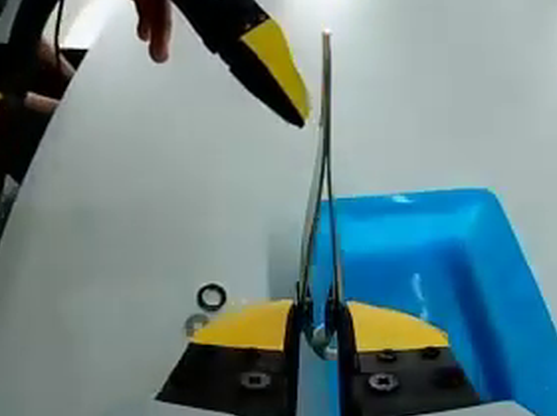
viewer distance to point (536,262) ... 26.8cm
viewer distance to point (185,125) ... 36.0cm
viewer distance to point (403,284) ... 26.2cm
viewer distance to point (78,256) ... 27.2cm
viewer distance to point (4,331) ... 22.9cm
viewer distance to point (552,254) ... 27.1cm
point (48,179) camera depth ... 31.4cm
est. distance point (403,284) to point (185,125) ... 22.6cm
